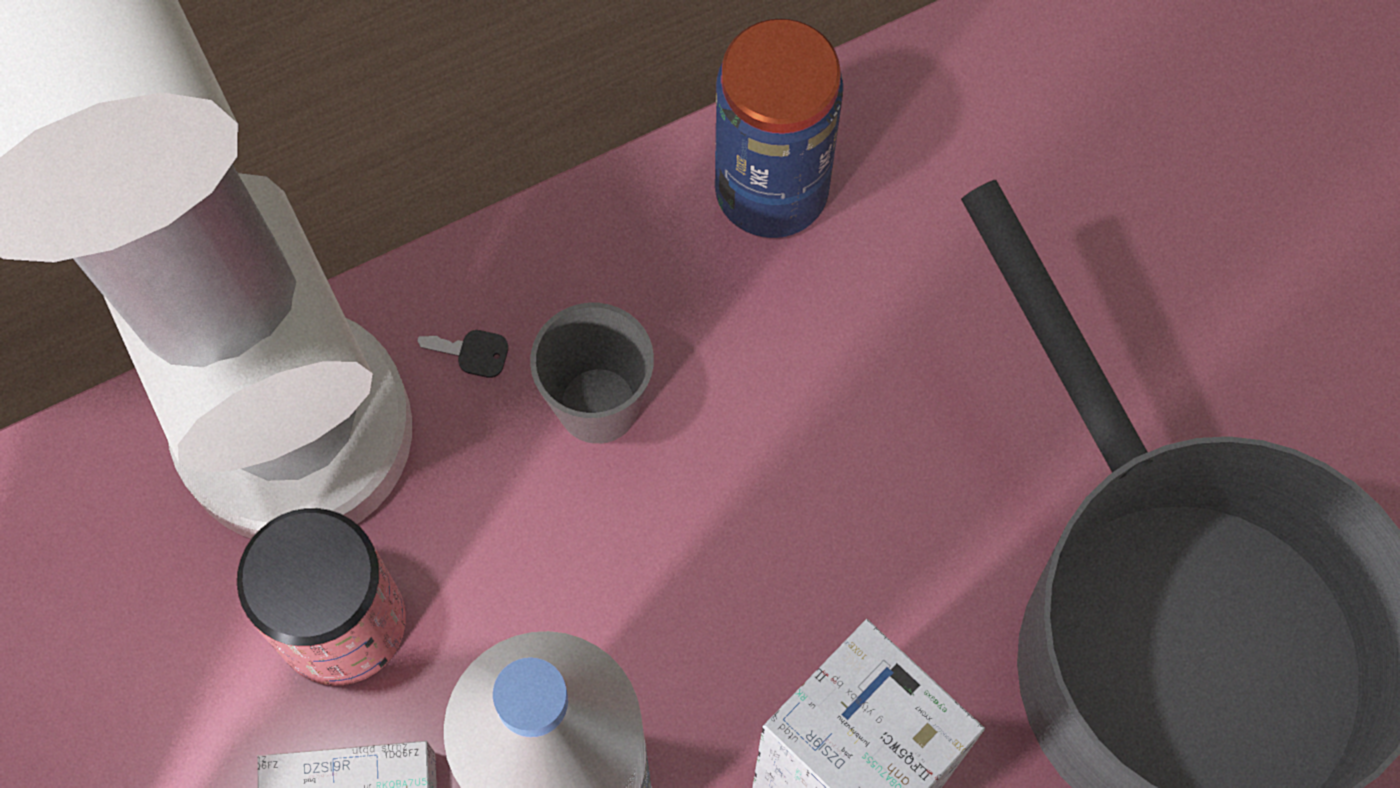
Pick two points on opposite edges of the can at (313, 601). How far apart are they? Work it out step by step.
True span ≈ 7.1 cm
Edges: (260, 632), (382, 563)
Apparent span = √((382 - 260)² + (632 - 563)²) = 140 px
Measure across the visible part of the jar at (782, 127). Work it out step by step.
True span ≈ 6.7 cm
Edges: (716, 126), (837, 129)
Apparent span = √((837 - 716)² + (129 - 126)²) = 121 px
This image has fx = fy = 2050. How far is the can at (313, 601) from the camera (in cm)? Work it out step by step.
Distance = focal length × true span / apparent span = 2050 × 7.1 / 140 = 104.0 cm
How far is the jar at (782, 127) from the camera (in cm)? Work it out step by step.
Distance = focal length × true span / apparent span = 2050 × 6.7 / 121 = 113.5 cm
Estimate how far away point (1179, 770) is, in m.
1.132
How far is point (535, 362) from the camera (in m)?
1.134
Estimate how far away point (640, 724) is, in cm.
91.0
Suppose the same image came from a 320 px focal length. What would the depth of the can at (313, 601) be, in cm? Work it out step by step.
Distance = focal length × true span / apparent span = 320 × 7.1 / 140 = 16.2 cm
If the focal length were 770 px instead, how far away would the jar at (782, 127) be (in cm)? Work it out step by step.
Distance = focal length × true span / apparent span = 770 × 6.7 / 121 = 42.6 cm
